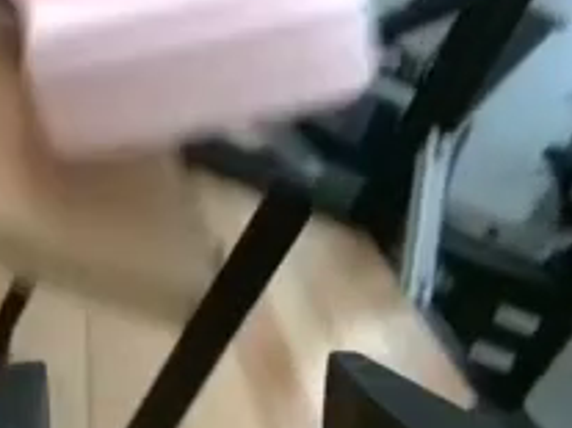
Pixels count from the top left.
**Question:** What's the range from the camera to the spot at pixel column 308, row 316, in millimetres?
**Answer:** 607mm

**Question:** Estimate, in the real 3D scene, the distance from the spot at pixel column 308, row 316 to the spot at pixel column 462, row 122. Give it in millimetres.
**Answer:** 287mm

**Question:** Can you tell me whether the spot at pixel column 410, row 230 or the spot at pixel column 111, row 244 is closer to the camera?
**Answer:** the spot at pixel column 111, row 244

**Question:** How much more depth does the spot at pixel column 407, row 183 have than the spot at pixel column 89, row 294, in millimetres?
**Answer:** 626mm

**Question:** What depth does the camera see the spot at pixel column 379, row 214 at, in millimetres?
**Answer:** 815mm

